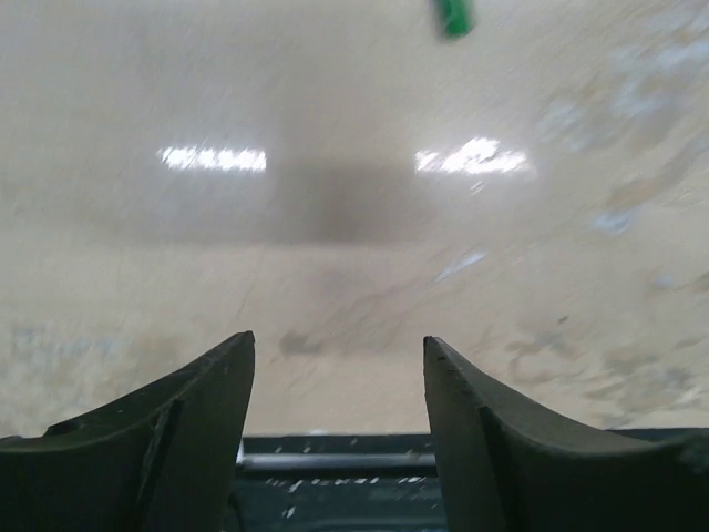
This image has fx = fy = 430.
the green battery at <456, 17> L/R of the fingertips ... right
end effector approach distance the green battery at <456, 17> ... 8 cm
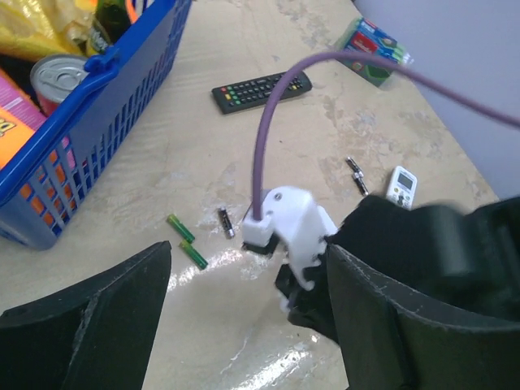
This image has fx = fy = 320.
the blue basket at <49, 178> L/R of the fingertips ... left
end effector approach distance the long black remote at <249, 93> ... 39 cm
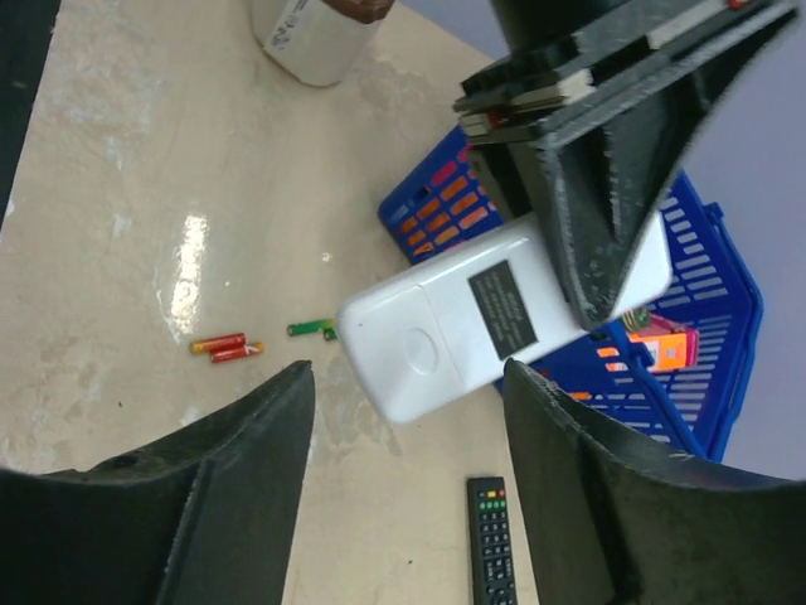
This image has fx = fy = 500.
the long black remote at <491, 545> L/R of the fingertips ... right
end effector approach distance the long black remote at <491, 545> ... 5 cm
